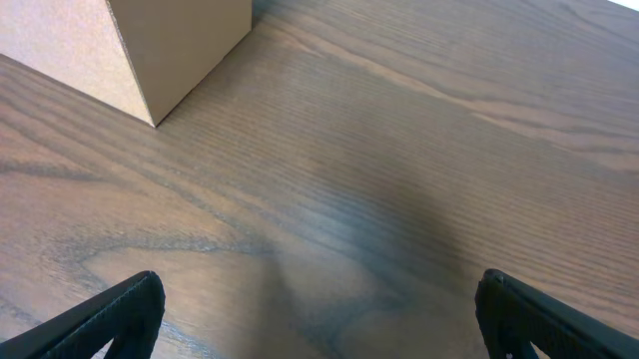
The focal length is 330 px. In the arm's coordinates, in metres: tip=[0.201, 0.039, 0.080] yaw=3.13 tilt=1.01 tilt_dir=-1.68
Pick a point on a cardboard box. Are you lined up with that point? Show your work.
Cardboard box: at (132, 50)
Spot straight below the gripper: (287, 337)
Offset right in the image ≈ -0.098 m
Offset up in the image ≈ 0.130 m
Image right, in the arm's axes = (cos(yaw), sin(yaw)) = (cos(3.13), sin(3.13)) = (-1.000, 0.012)
Image up, in the arm's axes = (-sin(yaw), cos(yaw)) = (-0.012, -1.000)
Move = offset right × image right + offset up × image up = -0.098 × (-1.000, 0.012) + 0.130 × (-0.012, -1.000) = (0.096, -0.131) m
Goal = tip + move = (0.201, 0.039) + (0.096, -0.131) = (0.297, -0.092) m
Distance to move = √(0.096² + (-0.131)²) = 0.162 m
Lined up (within 0.02 m)? 0.162 ≥ 0.02, so no
